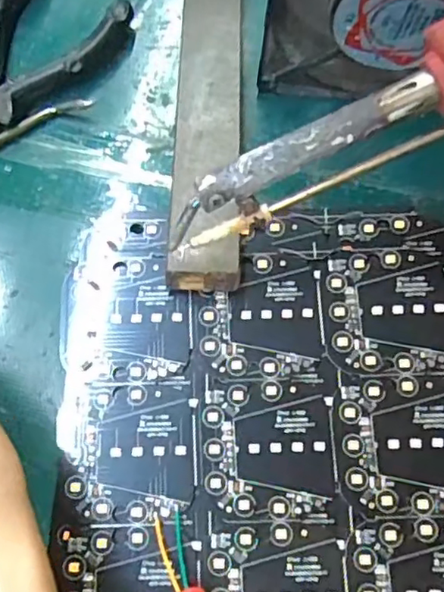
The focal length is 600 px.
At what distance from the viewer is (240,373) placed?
0.808ft

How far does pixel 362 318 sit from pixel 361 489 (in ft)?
0.224

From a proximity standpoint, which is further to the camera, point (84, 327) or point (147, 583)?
point (84, 327)

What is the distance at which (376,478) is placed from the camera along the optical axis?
0.236m

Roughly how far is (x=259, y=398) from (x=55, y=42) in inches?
9.10

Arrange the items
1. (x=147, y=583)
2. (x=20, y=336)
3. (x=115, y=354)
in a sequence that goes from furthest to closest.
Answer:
(x=20, y=336), (x=115, y=354), (x=147, y=583)

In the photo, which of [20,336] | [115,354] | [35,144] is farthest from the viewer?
[35,144]

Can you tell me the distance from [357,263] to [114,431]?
12.4 centimetres

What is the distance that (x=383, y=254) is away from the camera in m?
0.264

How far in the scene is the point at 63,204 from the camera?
303mm

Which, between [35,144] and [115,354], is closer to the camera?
[115,354]

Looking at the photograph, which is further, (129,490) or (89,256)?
(89,256)

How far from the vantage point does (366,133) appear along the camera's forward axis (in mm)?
198

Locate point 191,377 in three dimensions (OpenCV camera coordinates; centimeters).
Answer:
(-1.3, 3.4, 24.6)

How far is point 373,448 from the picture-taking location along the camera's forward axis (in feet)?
0.785

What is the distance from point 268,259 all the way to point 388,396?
7.4 centimetres

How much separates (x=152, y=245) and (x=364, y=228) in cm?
9.3

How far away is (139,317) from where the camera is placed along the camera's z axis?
251mm

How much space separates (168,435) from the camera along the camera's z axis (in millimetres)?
237

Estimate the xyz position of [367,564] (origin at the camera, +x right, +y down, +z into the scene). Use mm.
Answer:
(54, 100, 227)

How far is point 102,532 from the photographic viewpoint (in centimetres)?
22.6

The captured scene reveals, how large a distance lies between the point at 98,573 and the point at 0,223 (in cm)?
17.2

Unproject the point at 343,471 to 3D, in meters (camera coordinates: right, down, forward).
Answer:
(0.047, 0.068, 0.237)
